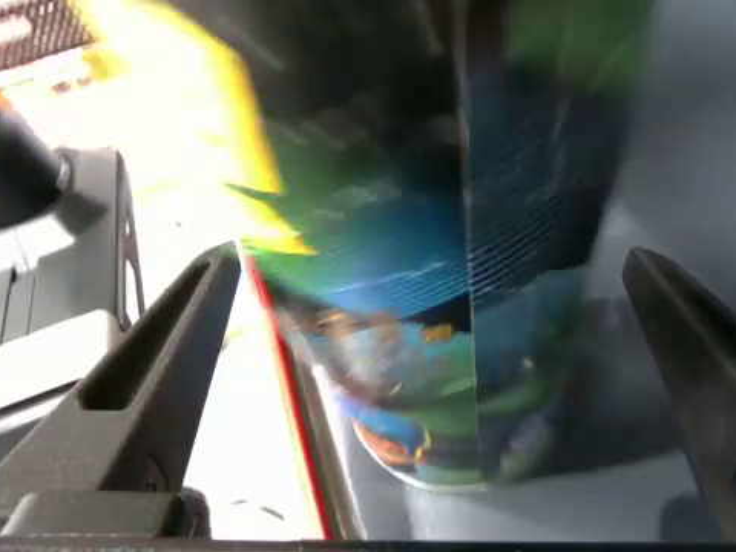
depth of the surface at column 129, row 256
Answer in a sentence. I'd say 0.407m.
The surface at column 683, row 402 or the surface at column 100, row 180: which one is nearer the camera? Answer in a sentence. The surface at column 683, row 402 sits closer.
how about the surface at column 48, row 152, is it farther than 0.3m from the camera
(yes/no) yes
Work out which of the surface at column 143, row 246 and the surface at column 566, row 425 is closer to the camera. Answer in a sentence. The surface at column 566, row 425 is closest.
